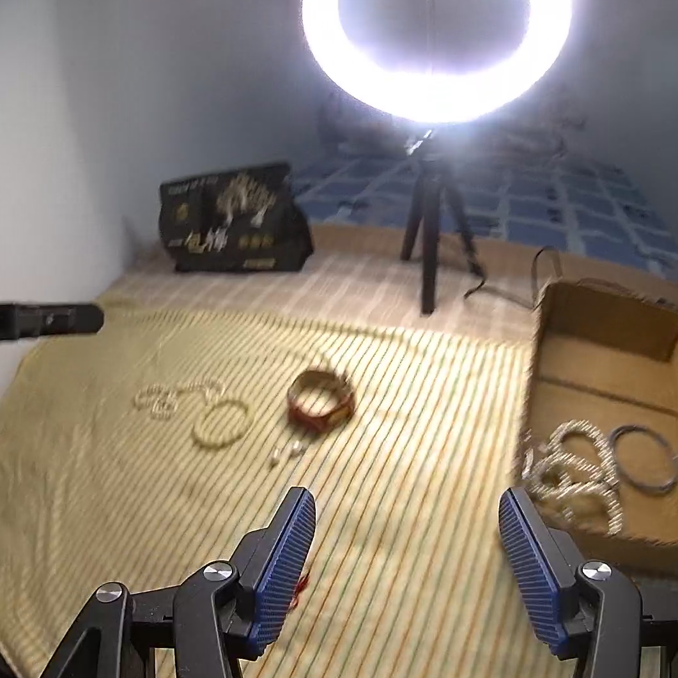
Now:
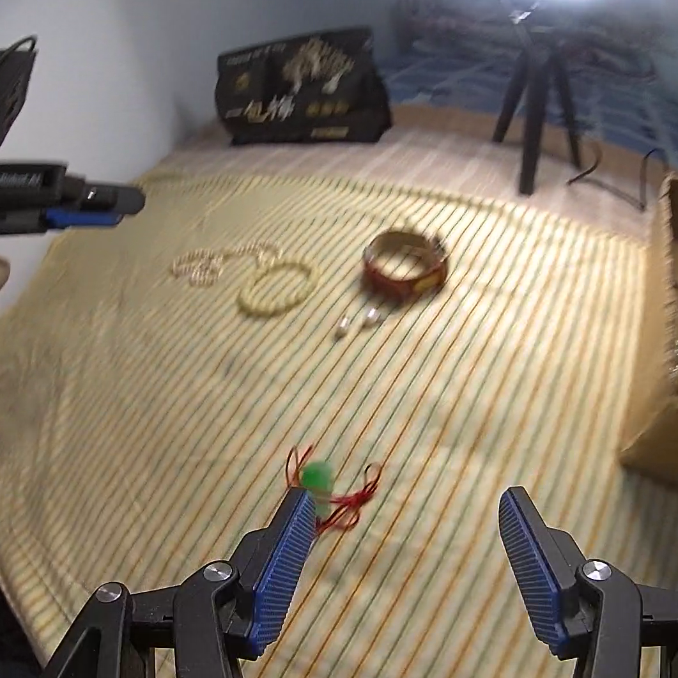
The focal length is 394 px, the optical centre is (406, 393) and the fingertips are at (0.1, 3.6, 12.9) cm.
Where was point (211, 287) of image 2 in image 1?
[170, 421]
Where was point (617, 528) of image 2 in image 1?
[498, 596]
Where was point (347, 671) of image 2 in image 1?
out of view
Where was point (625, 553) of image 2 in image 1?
[507, 618]
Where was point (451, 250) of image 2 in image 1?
[358, 383]
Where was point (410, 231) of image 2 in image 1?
[324, 368]
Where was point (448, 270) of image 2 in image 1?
[355, 402]
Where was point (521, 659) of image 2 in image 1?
out of view
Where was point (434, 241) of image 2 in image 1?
[342, 379]
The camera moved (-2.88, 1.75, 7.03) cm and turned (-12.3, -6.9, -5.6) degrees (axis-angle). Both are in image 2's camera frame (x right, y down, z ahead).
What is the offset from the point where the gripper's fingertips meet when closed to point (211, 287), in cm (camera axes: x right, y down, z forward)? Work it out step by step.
In image 1: (170, 421)
Lens distortion: too large to triangulate
Depth ≈ 27.5 cm
Right of the camera ≈ -15.3 cm
Down from the camera ≈ -8.3 cm
From the fingertips = (right, down, depth) - fingertips = (-15.3, -8.3, 27.5) - (0.1, 3.6, 12.9) = (-15.4, -11.9, 14.6) cm
Between the fingers? no
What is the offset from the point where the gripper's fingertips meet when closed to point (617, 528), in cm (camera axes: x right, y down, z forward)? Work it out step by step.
In image 1: (498, 596)
Lens distortion: too large to triangulate
Depth ≈ 16.9 cm
Right of the camera ≈ 10.6 cm
Down from the camera ≈ 6.8 cm
From the fingertips = (right, down, depth) - fingertips = (10.6, 6.8, 16.9) - (0.1, 3.6, 12.9) = (10.5, 3.2, 4.0) cm
Between the fingers? no
